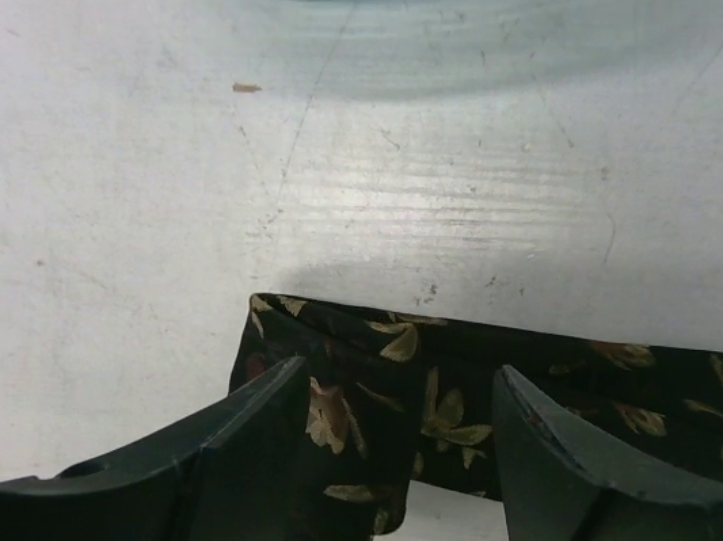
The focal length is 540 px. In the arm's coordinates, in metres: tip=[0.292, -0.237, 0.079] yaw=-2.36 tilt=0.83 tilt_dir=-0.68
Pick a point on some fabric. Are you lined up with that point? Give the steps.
Fabric: pixel (399, 414)
Going straight down, the gripper lands at: (405, 366)
Offset right in the image ~ -0.002 m
Offset up in the image ~ -0.015 m
Image right, in the arm's axes = (cos(yaw), sin(yaw)) = (cos(-2.36), sin(-2.36)) = (-0.710, -0.704)
Image up, in the arm's axes = (-sin(yaw), cos(yaw)) = (0.704, -0.710)
Move = offset right * image right + offset up * image up = -0.002 * (-0.710, -0.704) + (-0.015) * (0.704, -0.710) = (-0.009, 0.012) m
Goal = tip + move = (0.292, -0.237) + (-0.009, 0.012) = (0.283, -0.225) m
Length of the move = sqrt((-0.009)**2 + 0.012**2) = 0.015 m
Lined up (within 0.02 m)? 0.015 < 0.02, so yes
